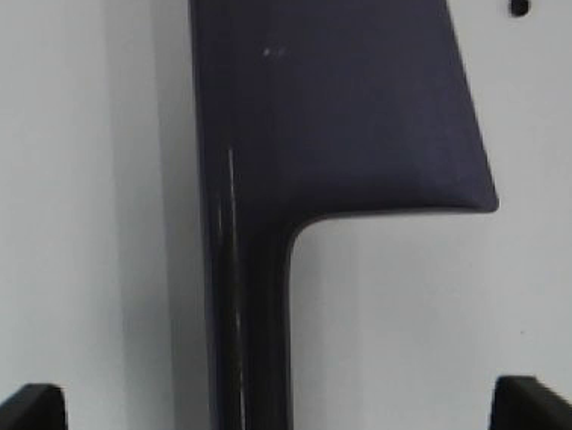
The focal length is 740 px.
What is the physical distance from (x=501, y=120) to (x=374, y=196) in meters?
0.064

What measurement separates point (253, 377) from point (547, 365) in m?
0.124

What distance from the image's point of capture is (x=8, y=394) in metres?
0.274

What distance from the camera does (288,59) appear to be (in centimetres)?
31.2

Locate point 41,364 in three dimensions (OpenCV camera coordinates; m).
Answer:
(-0.091, 0.056, 0.276)

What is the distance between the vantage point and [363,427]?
298 mm

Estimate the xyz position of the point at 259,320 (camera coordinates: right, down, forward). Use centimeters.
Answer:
(-1.1, 4.2, 29.4)

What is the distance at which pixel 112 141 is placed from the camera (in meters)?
0.286

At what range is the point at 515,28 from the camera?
326mm

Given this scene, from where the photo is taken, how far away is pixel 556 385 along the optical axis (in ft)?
1.030

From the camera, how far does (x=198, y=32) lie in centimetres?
30.2

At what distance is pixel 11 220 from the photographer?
0.278 meters

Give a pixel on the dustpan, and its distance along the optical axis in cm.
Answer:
[326, 74], 31.4 cm

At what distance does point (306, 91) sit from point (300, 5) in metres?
0.036

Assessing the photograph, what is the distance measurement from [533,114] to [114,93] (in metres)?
0.175
